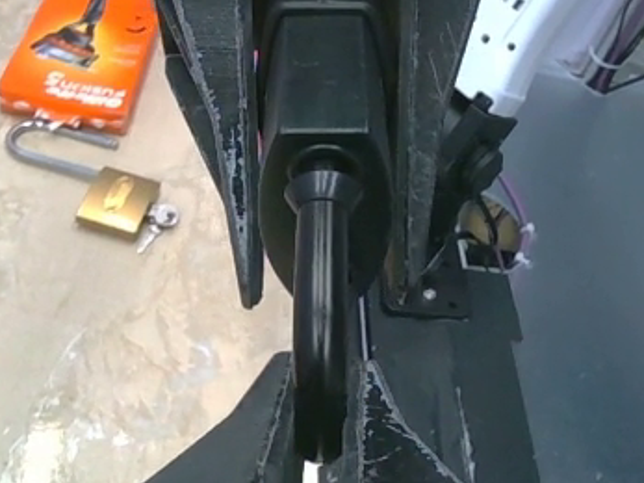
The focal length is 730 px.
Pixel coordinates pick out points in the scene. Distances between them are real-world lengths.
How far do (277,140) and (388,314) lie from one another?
431 mm

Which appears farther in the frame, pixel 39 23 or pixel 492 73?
pixel 39 23

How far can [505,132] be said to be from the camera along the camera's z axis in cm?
51.3

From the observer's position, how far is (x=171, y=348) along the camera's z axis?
494 mm

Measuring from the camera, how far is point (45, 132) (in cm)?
59.4

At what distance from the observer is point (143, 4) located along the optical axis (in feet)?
2.291

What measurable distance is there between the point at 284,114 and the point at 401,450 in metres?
0.063

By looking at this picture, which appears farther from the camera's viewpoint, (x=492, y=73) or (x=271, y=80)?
(x=492, y=73)

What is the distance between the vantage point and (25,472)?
421 millimetres

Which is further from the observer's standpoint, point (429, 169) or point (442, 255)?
point (442, 255)

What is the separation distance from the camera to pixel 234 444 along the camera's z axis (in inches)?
3.83

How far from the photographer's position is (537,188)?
0.680 metres

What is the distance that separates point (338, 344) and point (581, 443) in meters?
0.451

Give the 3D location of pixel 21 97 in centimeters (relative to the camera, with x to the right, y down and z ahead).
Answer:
(-23.7, -11.4, 58.6)

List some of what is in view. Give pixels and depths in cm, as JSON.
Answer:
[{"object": "orange packet", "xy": [80, 41], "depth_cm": 64.4}, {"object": "shackle", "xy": [62, 164], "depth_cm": 57.2}, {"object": "brass padlock", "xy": [114, 194], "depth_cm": 55.2}]

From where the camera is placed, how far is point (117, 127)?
60.2cm

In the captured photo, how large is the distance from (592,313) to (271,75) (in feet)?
1.706

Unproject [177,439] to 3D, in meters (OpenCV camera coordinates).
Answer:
(-0.089, 0.123, 0.454)
